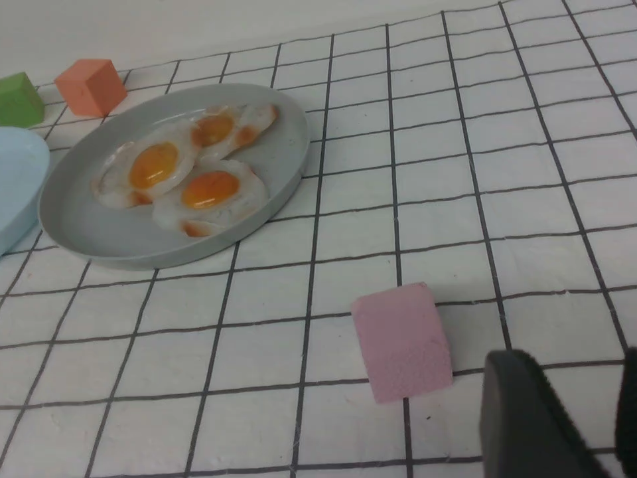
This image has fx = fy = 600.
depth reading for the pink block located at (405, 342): 24.5 centimetres
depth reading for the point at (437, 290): 30.3 centimetres
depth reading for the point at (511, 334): 27.4 centimetres
